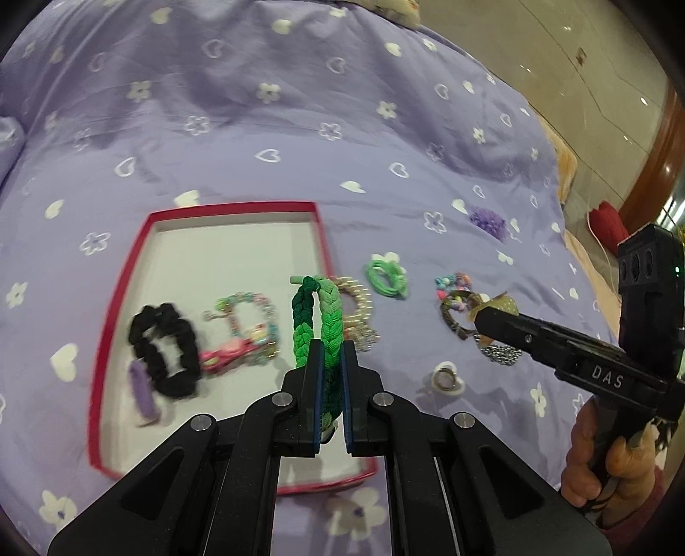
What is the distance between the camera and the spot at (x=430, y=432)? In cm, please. Approximately 6.6cm.
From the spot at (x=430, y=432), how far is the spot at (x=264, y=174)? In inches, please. Approximately 14.7in.
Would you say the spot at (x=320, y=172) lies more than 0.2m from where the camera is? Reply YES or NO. YES
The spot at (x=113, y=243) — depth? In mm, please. Roughly 234mm.
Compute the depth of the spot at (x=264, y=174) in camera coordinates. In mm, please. That's 354mm.
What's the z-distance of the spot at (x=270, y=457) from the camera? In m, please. Roughly 0.057m from the viewpoint.
